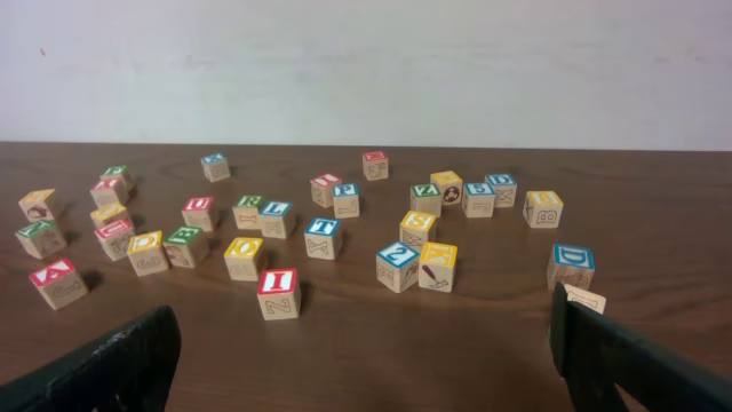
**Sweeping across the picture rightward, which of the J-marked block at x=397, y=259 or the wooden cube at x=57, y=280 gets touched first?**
The wooden cube

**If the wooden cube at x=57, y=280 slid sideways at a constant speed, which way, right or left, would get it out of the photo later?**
Right

